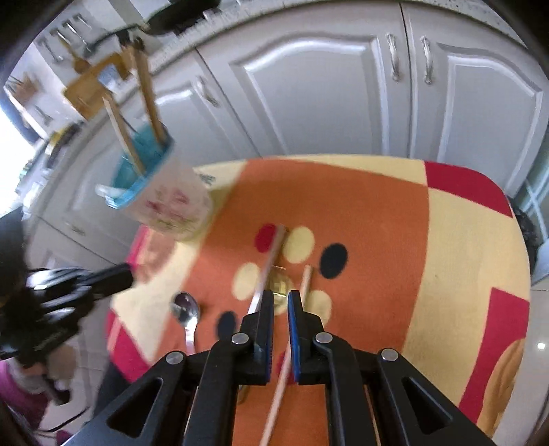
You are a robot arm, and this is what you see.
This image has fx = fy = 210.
| farther from viewpoint the cloth near (377, 223) vs the surface at (137, 312) | surface at (137, 312) |
| nearer item, the surface at (234, 136) vs the surface at (451, 185) | surface at (451, 185) |
| the cloth near (377, 223)–the surface at (451, 185) distance (centimetres) | 11 |
| farther from lens, the surface at (115, 214) or the chopstick near (304, 284) | surface at (115, 214) |
| measured depth of the surface at (254, 287) (centimetres) | 21 |
| distance camera to the surface at (451, 214) (centimetres) | 17 |
| depth to the surface at (359, 319) (centimetres) | 16 |
